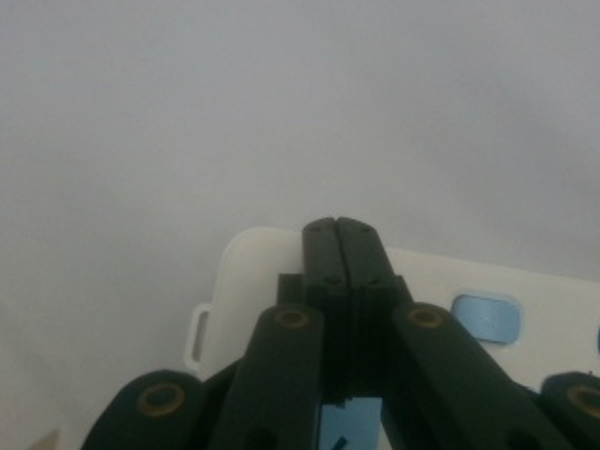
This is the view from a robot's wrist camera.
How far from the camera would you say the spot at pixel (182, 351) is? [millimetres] 137 mm
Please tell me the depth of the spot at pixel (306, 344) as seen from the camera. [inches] 2.6 in
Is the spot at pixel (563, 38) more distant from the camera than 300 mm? no
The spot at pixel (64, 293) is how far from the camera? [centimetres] 13.9 cm
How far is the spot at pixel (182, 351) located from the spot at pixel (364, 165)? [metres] 0.091 m
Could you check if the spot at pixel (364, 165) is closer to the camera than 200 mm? yes
